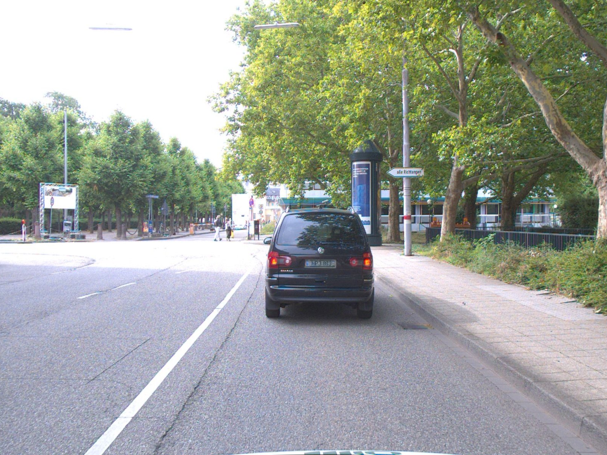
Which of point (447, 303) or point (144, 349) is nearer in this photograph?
point (144, 349)

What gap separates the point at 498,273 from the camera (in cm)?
1425

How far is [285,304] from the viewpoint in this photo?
353 inches

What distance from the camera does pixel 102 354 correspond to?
276 inches

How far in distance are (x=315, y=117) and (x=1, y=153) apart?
3801 centimetres

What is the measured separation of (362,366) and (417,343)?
5.18ft

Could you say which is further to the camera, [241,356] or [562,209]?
[562,209]

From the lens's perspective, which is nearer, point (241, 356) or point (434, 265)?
point (241, 356)

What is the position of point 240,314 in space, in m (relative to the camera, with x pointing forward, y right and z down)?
(10.21, -1.05, 1.38)

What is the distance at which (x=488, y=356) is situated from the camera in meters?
6.87

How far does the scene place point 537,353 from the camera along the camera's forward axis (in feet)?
21.7

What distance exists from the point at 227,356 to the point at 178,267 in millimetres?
13045

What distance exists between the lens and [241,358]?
23.4 ft

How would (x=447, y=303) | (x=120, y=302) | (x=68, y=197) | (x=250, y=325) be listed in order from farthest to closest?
(x=68, y=197) > (x=120, y=302) > (x=447, y=303) > (x=250, y=325)

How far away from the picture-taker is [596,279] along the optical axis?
9.85 meters

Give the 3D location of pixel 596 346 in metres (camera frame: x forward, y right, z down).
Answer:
(6.88, 3.33, 1.29)

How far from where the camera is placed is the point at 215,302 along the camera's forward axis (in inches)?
459

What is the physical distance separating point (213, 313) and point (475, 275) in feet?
24.5

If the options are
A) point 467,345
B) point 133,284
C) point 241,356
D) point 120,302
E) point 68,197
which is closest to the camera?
point 241,356

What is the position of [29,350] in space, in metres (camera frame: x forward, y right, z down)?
(7.25, -3.20, 1.37)

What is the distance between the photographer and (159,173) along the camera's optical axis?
54775 mm

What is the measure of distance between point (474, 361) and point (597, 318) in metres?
2.68

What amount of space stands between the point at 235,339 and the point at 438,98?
18.9 meters
